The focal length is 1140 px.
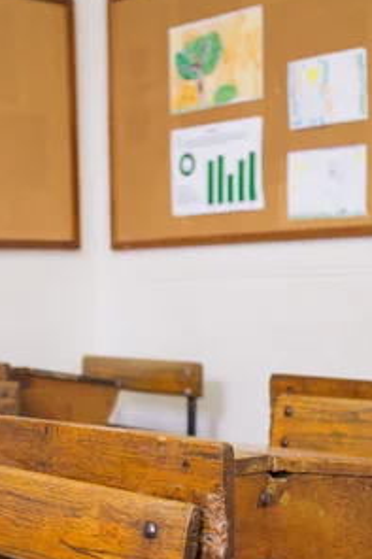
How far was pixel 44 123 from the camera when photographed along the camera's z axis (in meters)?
4.45

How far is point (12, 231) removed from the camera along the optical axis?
4.32 meters

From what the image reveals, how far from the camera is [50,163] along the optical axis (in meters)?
4.46

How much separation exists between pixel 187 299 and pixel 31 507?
2.77 m

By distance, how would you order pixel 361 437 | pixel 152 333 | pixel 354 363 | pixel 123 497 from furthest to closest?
pixel 152 333 → pixel 354 363 → pixel 361 437 → pixel 123 497

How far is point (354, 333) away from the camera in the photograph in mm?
3707

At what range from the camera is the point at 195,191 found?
424cm

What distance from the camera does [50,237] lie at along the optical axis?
4.44 metres

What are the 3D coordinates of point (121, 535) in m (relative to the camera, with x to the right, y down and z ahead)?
(-0.08, 0.31, 1.38)

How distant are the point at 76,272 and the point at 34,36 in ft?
3.02

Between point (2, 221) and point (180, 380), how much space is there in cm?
94

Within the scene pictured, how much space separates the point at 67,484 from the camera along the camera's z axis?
1.47m

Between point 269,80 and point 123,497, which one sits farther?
point 269,80

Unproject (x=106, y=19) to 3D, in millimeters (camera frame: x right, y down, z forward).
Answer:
(-315, -1019, 4578)

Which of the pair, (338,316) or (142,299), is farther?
(142,299)

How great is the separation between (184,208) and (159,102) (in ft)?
1.39

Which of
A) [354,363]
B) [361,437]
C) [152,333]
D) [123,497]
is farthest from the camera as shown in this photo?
[152,333]

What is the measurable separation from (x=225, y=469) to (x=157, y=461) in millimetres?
109

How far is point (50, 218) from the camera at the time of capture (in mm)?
4450

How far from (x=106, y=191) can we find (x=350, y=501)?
10.7ft

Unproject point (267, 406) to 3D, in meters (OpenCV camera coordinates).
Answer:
(0.28, 0.44, 3.98)

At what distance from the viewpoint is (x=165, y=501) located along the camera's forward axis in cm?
134

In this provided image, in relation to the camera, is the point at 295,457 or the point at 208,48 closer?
the point at 295,457
